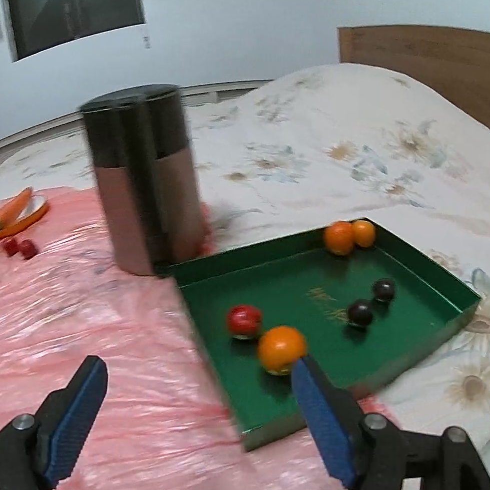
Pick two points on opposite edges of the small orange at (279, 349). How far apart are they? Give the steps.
True span ≈ 4.1 cm
Opposite edges: (264, 368), (297, 329)
Span in pixels = sqrt((297 - 264)^2 + (368 - 329)^2) = 51 px
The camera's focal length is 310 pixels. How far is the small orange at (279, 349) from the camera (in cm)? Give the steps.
Distance from the camera = focal length * true span / span in pixels = 310 * 4.1 / 51 = 24.9 cm
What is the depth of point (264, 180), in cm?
57.7
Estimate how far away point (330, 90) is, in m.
0.782
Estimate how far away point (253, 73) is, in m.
1.769
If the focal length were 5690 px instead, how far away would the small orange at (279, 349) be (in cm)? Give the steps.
Distance from the camera = focal length * true span / span in pixels = 5690 * 4.1 / 51 = 457.4 cm
